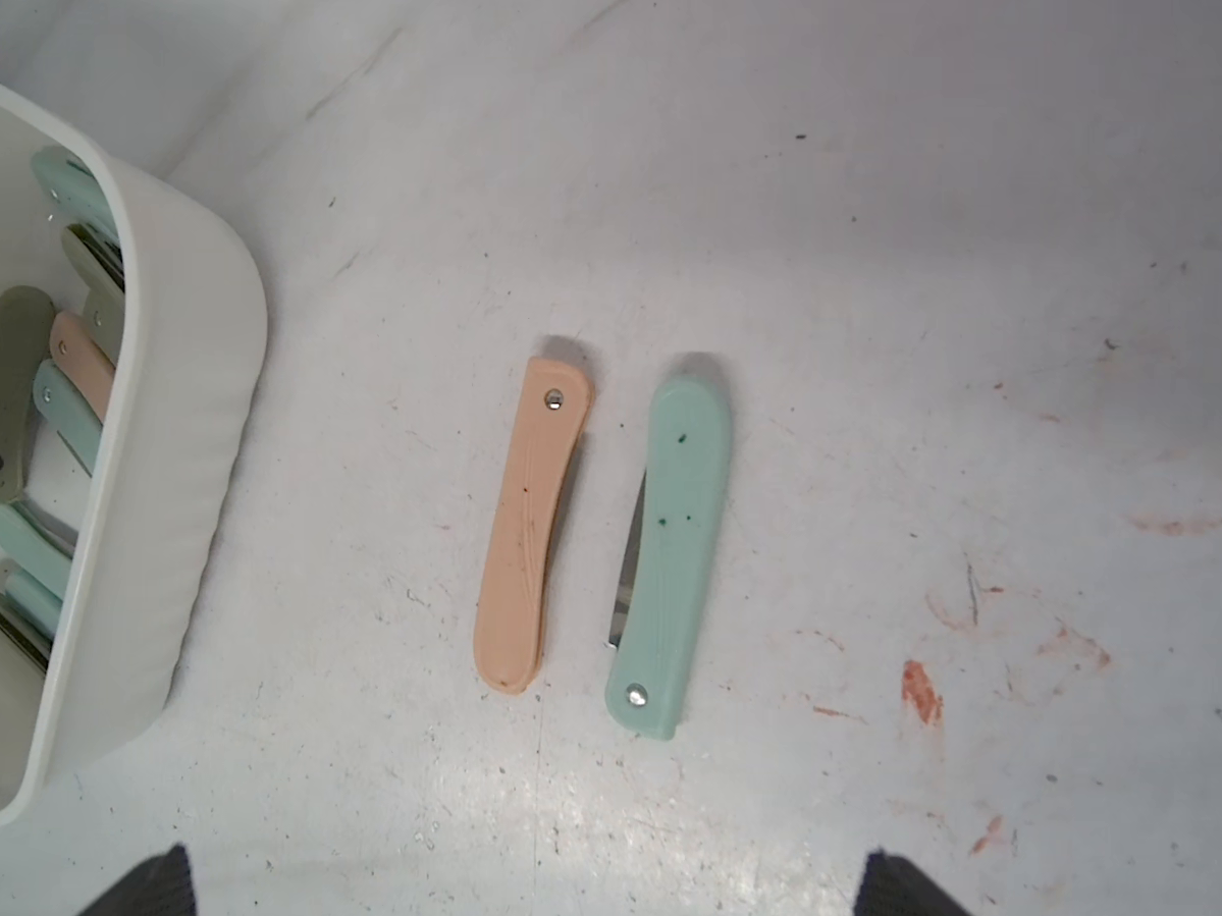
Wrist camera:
[request] Please tell me how long the teal knife seen at (689, 431) is. Give it in inches. Leave out the unit.
[reply] 3.8
[request] need width of the teal knife seen at (689, 431)
Give it in inches. Leave out the unit.
[reply] 0.9
[request] Checking: how far is the teal knife seen at (689, 431) from my camera right now? Give it in inches. Leave out the unit.
[reply] 7.3
